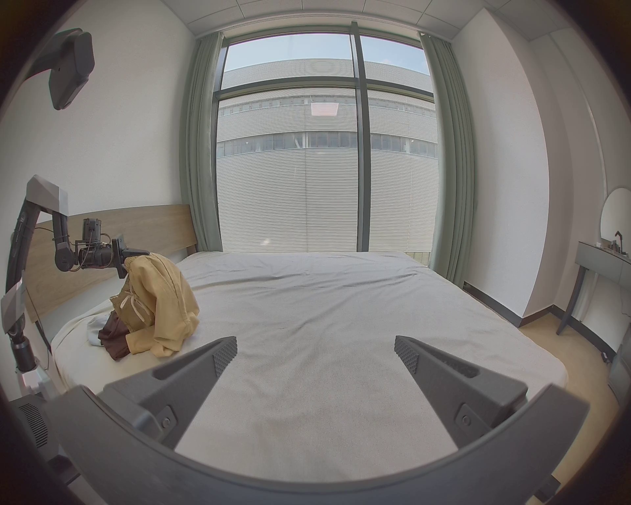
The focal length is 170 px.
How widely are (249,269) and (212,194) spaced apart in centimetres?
86.6

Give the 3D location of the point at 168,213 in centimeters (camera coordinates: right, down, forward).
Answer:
(-120.1, -32.3, 111.0)

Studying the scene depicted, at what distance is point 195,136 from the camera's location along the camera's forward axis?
1156 mm

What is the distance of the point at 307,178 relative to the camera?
4.825 ft

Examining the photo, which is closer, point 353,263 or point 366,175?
point 353,263

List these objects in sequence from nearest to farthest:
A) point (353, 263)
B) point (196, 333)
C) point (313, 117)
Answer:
point (196, 333) < point (353, 263) < point (313, 117)

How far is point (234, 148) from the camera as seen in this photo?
1.389 metres

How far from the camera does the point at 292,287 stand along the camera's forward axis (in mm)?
828

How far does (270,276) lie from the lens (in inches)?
37.96

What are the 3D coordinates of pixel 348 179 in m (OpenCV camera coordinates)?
(0.305, -0.672, 1.479)

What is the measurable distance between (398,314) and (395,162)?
4.393 ft

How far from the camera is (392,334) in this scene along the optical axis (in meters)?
0.482

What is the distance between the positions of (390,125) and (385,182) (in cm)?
56.0

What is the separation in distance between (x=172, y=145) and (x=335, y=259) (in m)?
1.793

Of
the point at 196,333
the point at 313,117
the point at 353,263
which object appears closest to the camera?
the point at 196,333

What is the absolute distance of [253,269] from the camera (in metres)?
1.071

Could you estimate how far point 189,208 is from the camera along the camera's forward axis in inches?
53.68

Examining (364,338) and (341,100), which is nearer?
(364,338)

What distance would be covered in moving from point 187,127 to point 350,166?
5.231ft

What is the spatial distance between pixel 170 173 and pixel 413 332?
200.5 centimetres

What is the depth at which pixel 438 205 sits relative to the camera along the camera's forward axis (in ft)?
4.262

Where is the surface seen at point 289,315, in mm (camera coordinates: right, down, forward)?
(-95, 233, 609)

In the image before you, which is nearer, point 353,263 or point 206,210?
point 353,263
